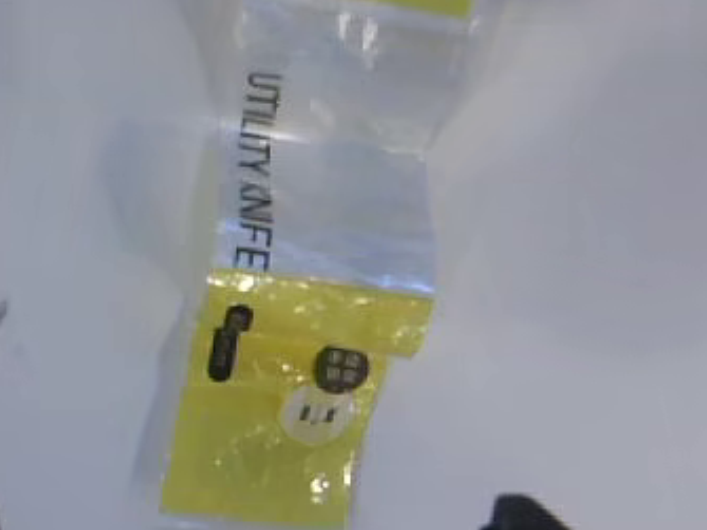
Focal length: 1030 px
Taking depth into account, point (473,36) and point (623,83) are 1.5 inches apart.
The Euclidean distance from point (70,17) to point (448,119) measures 2.7 inches.
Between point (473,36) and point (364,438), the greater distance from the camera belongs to point (364,438).
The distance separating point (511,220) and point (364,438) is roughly 2.1 inches.
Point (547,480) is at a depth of 8.7 inches.
